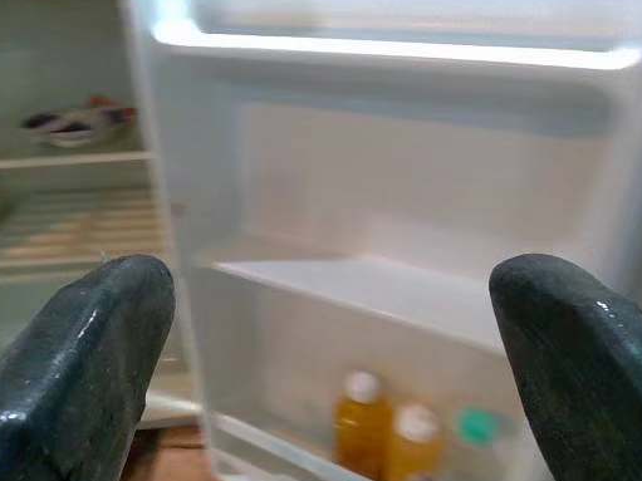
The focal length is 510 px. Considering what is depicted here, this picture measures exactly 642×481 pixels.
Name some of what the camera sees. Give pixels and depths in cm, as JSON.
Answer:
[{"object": "green cap", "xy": [476, 423], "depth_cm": 47.6}]

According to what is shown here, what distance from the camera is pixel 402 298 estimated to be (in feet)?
1.44

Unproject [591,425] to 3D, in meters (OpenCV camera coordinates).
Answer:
(0.037, 0.025, 0.072)

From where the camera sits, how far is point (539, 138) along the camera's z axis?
13.85 inches

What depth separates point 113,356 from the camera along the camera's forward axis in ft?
0.23

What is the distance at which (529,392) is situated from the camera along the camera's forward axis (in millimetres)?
90

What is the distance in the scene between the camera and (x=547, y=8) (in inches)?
11.18

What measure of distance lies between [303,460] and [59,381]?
55.9 centimetres

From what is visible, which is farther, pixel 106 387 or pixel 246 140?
pixel 246 140

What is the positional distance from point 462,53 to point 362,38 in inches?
3.16

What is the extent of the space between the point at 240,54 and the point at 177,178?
0.14 metres

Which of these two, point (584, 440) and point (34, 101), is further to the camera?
point (34, 101)

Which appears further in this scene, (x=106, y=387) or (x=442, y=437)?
(x=442, y=437)

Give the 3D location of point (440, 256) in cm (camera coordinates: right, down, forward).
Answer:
(10.1, 1.4, 44.1)

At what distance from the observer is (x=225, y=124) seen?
47.6cm

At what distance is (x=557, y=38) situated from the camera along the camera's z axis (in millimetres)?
291

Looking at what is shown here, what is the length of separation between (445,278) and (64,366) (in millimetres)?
410

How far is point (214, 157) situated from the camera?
48.4 centimetres
